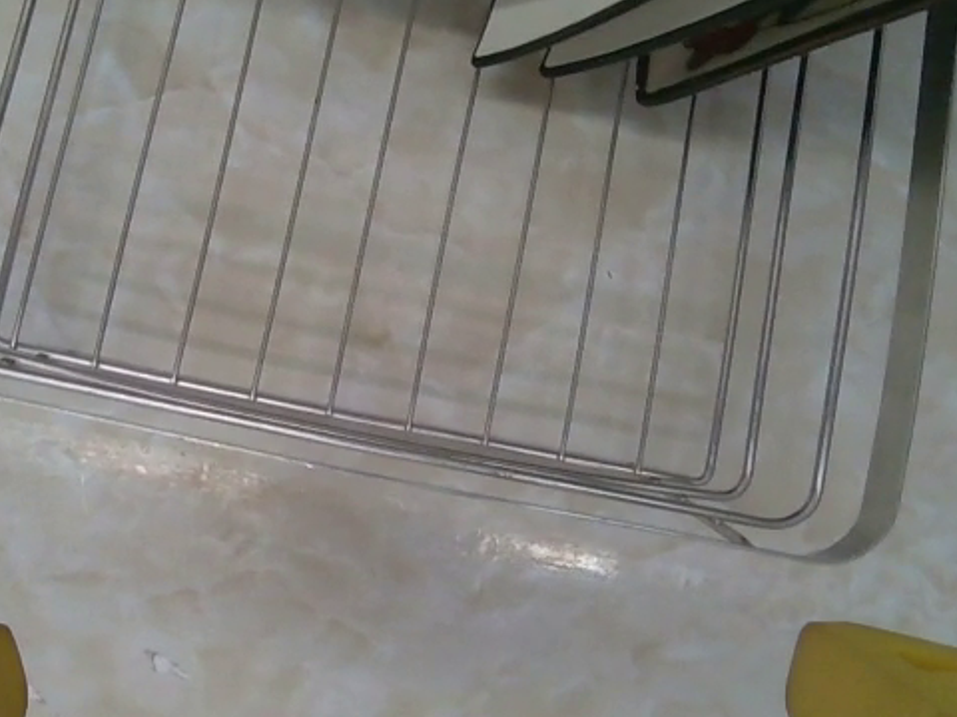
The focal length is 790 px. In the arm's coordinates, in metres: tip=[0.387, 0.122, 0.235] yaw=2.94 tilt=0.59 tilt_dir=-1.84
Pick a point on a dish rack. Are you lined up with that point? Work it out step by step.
Dish rack: pixel (210, 190)
Going straight down, the gripper lands at: (378, 529)
Offset right in the picture ≈ -0.069 m
Offset up in the picture ≈ 0.140 m
Picture right, in the arm's axes = (cos(yaw), sin(yaw)) = (cos(2.94), sin(2.94)) = (-0.980, 0.200)
Picture up, in the arm's axes = (-sin(yaw), cos(yaw)) = (-0.200, -0.980)
Move = offset right * picture right + offset up * picture up = -0.069 * (-0.980, 0.200) + 0.140 * (-0.200, -0.980) = (0.040, -0.151) m
New position = tip + move = (0.387, 0.122) + (0.040, -0.151) = (0.427, -0.029) m
Length of the move = sqrt(0.040^2 + (-0.151)^2) = 0.156 m
Lined up (within 0.02 m)? 0.156 >= 0.02, so no
